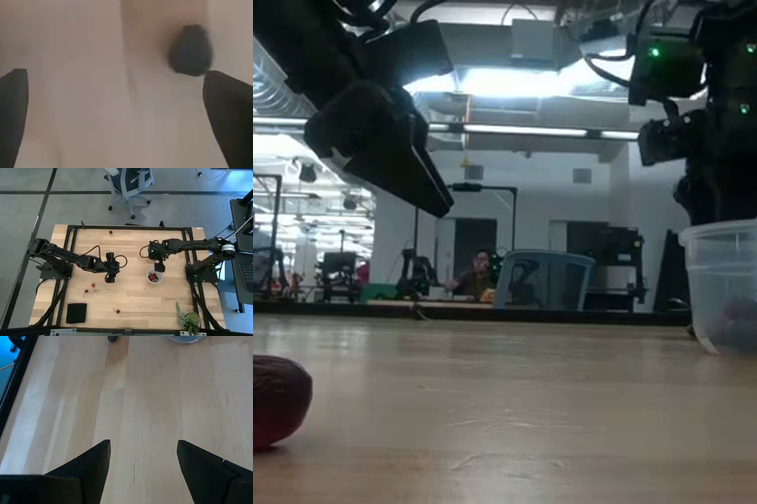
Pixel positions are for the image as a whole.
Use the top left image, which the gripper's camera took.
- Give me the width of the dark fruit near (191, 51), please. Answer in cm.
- 2.3 cm
